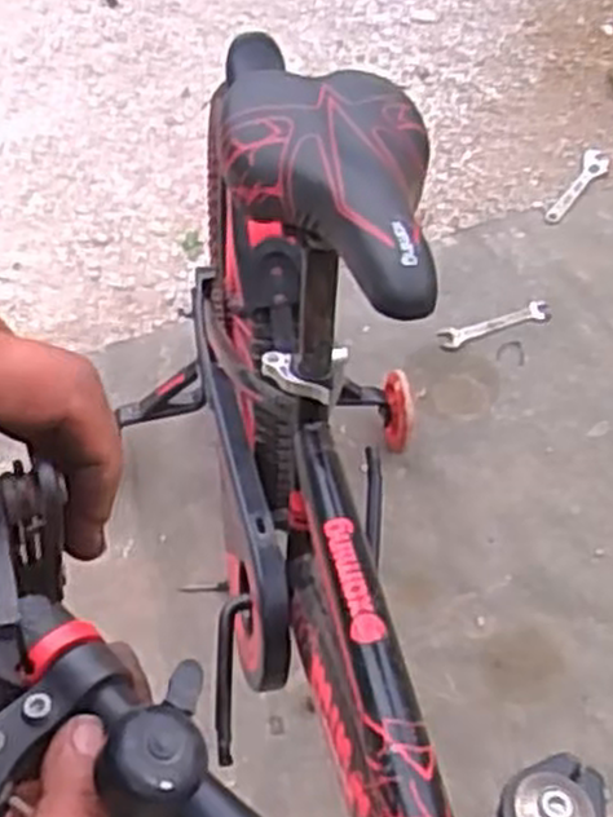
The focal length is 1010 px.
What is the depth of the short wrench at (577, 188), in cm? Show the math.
Opposite edges: (600, 149), (551, 224)
Real size across the view ≈ 14.3 cm
Size in pixels = √((600 - 551)² + (224 - 149)²) = 90 px
Distance = focal length × real size / size in pixels = 1010 × 14.3 / 90 = 160.5 cm
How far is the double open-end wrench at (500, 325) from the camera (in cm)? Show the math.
Opposite edges: (439, 343), (549, 309)
Real size across the view ≈ 16.6 cm
Size in pixels = √((549 - 439)² + (343 - 309)²) = 115 px
Distance = focal length × real size / size in pixels = 1010 × 16.6 / 115 = 145.8 cm
